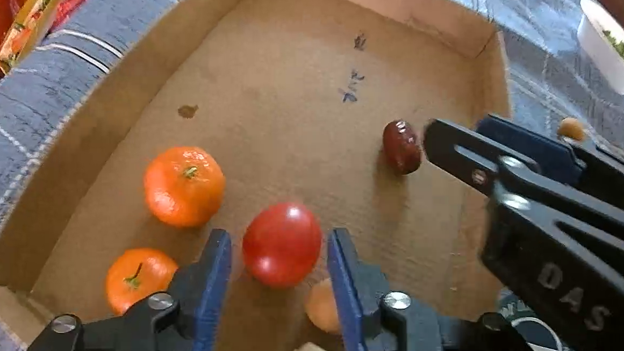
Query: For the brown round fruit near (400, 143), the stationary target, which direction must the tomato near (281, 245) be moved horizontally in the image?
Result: Right.
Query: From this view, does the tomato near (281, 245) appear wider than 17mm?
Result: Yes.
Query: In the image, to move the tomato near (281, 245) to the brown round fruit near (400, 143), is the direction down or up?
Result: Up.
